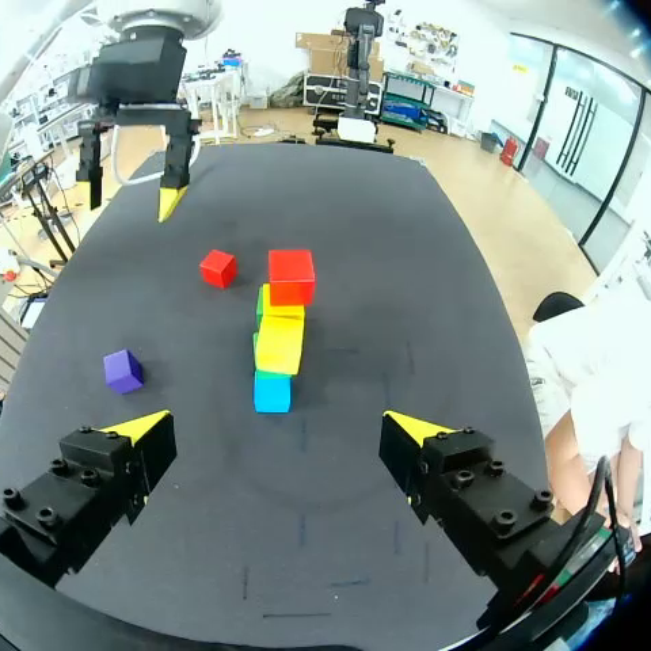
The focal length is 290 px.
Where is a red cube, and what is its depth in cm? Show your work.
Position in the image: (293, 274)
Endpoints: (292, 251), (292, 304)
Size in the image = 304 − 251 = 53 px
Physical size ≈ 3.8 cm
Depth = focal length × physical size ÷ size in the image = 290 × 3.8 ÷ 53 = 20.8 cm
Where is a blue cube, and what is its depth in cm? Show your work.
Position in the image: (271, 393)
Endpoints: (254, 391), (290, 391)
Size in the image = 290 − 254 = 36 px
Physical size ≈ 3.1 cm
Depth = focal length × physical size ÷ size in the image = 290 × 3.1 ÷ 36 = 25.0 cm
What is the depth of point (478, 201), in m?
2.016
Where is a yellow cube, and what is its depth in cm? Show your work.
Position in the image: (281, 332)
Endpoints: (276, 372), (282, 318)
Size in the image = √((282 − 276)² + (372 − 318)²) = 54 px
Physical size ≈ 3.8 cm
Depth = focal length × physical size ÷ size in the image = 290 × 3.8 ÷ 54 = 20.4 cm
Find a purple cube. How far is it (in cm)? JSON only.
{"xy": [124, 376], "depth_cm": 23.2}
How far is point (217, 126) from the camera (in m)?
2.371
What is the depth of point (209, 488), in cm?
20.8
